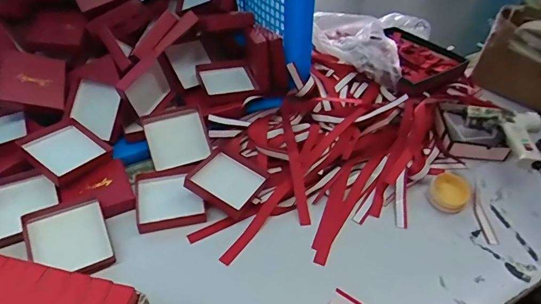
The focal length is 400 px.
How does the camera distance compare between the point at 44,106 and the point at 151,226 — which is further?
the point at 44,106

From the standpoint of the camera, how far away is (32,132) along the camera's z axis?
1.899 ft

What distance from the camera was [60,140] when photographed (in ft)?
1.93

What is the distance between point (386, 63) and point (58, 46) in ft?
1.91

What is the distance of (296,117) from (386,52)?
0.19 metres

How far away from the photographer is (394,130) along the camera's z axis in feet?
2.22

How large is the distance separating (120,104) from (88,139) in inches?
2.82

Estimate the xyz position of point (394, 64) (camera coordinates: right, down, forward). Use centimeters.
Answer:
(21.3, -15.0, 68.6)

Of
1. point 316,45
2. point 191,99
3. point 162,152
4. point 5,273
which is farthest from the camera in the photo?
point 316,45

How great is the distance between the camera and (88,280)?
396 millimetres

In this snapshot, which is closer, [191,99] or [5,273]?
[5,273]

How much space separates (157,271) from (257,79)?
1.247ft

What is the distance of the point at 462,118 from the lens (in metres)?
0.68

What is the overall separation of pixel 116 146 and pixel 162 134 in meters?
0.08

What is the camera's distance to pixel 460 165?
0.65 meters

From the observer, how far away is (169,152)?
62.6 cm

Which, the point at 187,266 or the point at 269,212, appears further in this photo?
the point at 269,212

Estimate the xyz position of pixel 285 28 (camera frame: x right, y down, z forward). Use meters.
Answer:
(0.026, -0.209, 0.678)

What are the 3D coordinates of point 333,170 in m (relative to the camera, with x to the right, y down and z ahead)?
(0.098, 0.030, 0.627)

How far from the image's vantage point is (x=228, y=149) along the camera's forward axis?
62.5cm

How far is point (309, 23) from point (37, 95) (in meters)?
0.44

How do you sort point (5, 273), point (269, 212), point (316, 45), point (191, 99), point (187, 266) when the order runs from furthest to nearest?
1. point (316, 45)
2. point (191, 99)
3. point (269, 212)
4. point (187, 266)
5. point (5, 273)

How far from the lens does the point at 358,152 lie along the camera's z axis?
2.104ft
